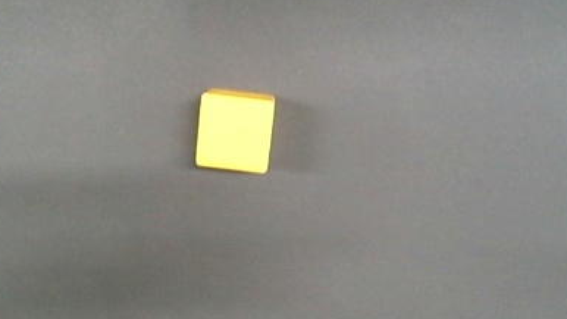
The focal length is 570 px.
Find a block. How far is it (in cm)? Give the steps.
Position in the image: (235, 119)
Edges: (231, 169), (239, 91)
Span in the image = √((239 − 231)² + (169 − 91)²) = 78 px
Actual span ≈ 5.3 cm
Distance = focal length × actual span / span in the image = 570 × 5.3 / 78 = 38.7 cm
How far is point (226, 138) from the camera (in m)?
0.385
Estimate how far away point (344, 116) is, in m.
0.435
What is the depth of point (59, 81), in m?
0.433
